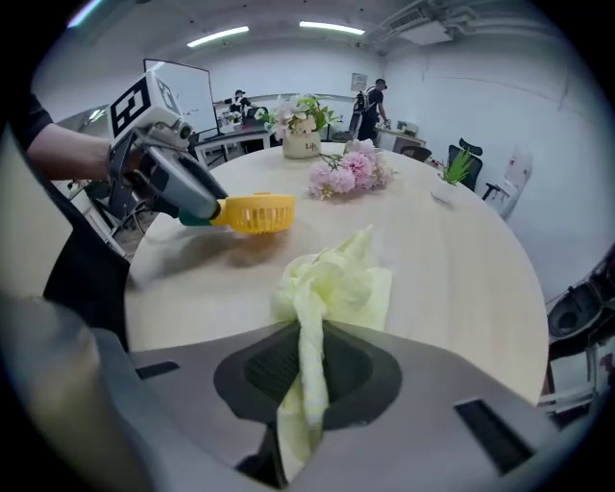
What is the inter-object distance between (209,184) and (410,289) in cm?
28.2

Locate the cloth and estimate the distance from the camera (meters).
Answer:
[332, 283], 0.127 meters

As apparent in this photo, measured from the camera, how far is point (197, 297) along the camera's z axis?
0.13 meters

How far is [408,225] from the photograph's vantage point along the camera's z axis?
20.4 cm

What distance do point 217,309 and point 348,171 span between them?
260 millimetres

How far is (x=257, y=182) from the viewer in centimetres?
30.2

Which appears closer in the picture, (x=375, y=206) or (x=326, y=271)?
(x=326, y=271)

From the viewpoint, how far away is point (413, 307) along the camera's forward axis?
12.3cm

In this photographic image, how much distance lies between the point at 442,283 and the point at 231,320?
0.774ft

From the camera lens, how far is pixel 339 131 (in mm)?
3759

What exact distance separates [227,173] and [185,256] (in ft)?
1.03

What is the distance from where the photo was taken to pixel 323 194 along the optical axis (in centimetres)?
23.7

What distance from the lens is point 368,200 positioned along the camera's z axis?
0.805ft

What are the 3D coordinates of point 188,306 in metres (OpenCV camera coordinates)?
(-0.131, 0.061, 0.123)

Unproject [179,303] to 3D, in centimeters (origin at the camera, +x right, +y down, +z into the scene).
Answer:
(-14.7, 6.0, 12.4)

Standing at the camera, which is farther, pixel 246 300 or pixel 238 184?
pixel 238 184

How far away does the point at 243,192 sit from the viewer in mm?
271

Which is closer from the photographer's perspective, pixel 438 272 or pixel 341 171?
pixel 438 272
